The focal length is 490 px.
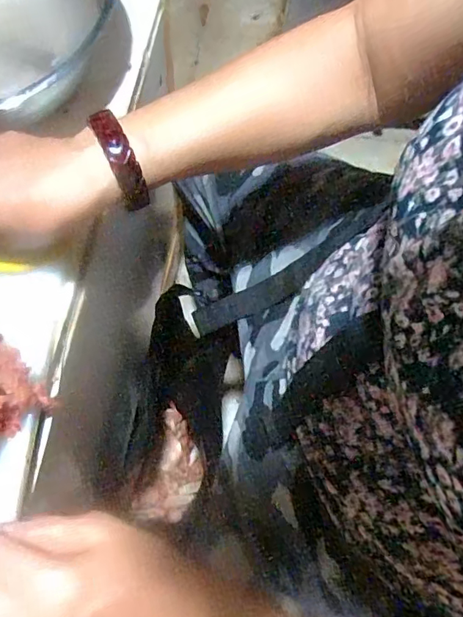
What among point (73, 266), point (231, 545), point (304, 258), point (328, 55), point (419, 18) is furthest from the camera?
point (304, 258)

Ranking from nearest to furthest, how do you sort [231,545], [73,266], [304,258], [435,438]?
[435,438] → [73,266] → [231,545] → [304,258]

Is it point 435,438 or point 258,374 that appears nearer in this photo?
point 435,438

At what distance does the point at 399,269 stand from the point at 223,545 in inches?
12.64

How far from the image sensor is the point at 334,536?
0.405 meters

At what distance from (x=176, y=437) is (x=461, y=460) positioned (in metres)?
0.772

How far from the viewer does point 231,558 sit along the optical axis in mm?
443

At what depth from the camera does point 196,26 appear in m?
1.408

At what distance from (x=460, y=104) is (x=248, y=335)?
1.077 ft

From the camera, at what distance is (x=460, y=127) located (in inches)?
9.49

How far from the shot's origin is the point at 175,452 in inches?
36.84

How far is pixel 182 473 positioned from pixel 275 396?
530mm

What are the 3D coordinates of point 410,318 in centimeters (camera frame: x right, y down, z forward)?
(8.3, 0.5, 24.8)

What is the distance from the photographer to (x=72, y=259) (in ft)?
1.292

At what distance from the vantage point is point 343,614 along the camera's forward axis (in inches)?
14.98

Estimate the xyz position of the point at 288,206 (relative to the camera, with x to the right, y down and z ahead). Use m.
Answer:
(0.062, -0.115, 0.577)

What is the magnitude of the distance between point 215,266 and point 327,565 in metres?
0.511

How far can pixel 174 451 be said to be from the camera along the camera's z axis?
0.935 m

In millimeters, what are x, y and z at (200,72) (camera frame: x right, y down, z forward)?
(-96, -668, 1399)

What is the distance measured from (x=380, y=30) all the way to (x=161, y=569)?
0.344 metres

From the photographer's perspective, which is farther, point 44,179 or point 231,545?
point 231,545

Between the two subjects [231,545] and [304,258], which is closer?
[231,545]

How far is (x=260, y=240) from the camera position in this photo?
603 millimetres
